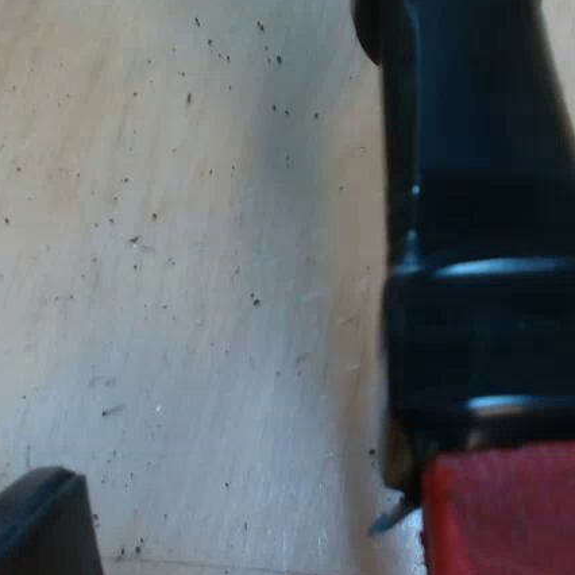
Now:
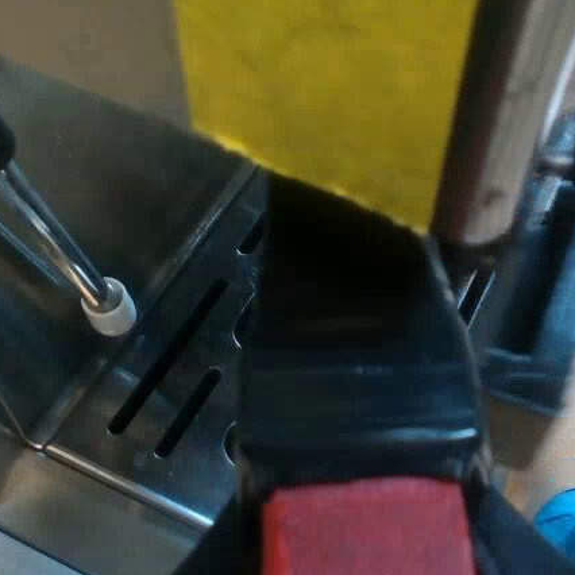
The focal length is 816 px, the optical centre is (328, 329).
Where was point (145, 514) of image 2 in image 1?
out of view
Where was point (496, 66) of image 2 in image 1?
out of view
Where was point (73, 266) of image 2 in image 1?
out of view
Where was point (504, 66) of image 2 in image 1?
out of view
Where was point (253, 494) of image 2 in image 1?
on the gripper
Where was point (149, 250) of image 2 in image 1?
out of view
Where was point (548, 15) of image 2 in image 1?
out of view
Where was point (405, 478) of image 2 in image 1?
moved
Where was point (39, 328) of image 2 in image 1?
out of view
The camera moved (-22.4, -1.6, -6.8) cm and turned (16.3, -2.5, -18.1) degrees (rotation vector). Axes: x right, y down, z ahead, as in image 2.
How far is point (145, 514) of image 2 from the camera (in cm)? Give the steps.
In image 1: out of view, so can't triangulate
Depth by eye ~ 23.5 cm
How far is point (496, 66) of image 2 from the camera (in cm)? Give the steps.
In image 1: out of view, so can't triangulate
Depth by eye ~ 6.3 cm
